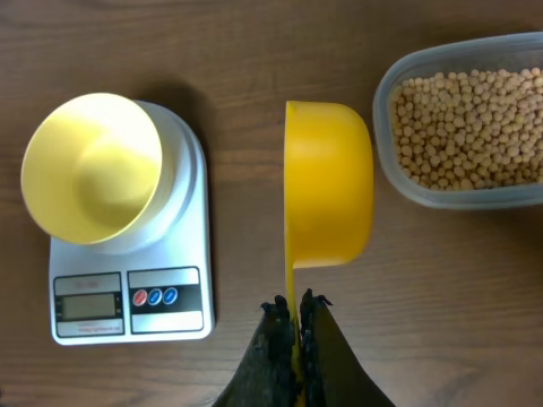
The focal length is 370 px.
Range to point (444, 369)?
~289 mm
Could you estimate how far point (343, 318) is from the camera?
~310 mm
Compute the norm of the vector from point (165, 346) to point (240, 258).
~104 mm
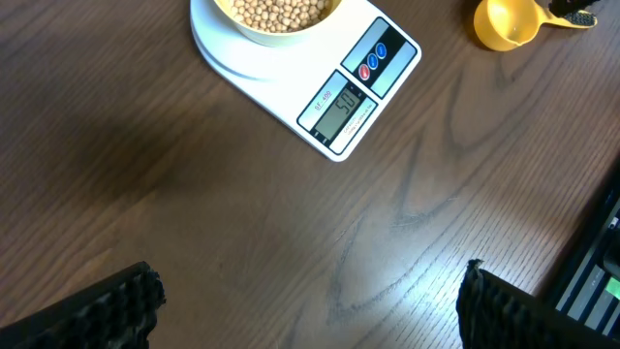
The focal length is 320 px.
Range to point (76, 254)?
~297 mm
Could you estimate how far point (146, 274) is from the camera?
~91 mm
Compute the norm of the vector from point (176, 250) to point (519, 323).
~296 mm
